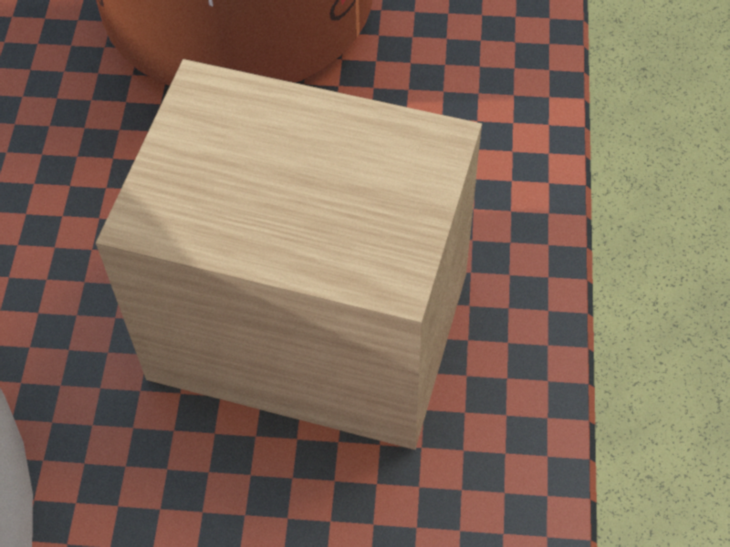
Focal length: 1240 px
Give me the depth of the block seen at (295, 249).
By my estimate, the block seen at (295, 249) is 263 millimeters from the camera.
Give me the depth of pixel (128, 157).
By my estimate, pixel (128, 157) is 357 millimeters from the camera.
Give me the depth of pixel (234, 9).
By my estimate, pixel (234, 9) is 331 millimeters from the camera.
Give me the depth of pixel (603, 242).
By my estimate, pixel (603, 242) is 1334 millimeters from the camera.
Give me the depth of pixel (244, 127).
By my estimate, pixel (244, 127) is 280 millimeters from the camera.
Give me the depth of pixel (137, 219).
By my estimate, pixel (137, 219) is 267 millimeters from the camera.
Pixel (14, 524) — depth?
Pixel (14, 524) has a depth from the camera of 281 millimeters.
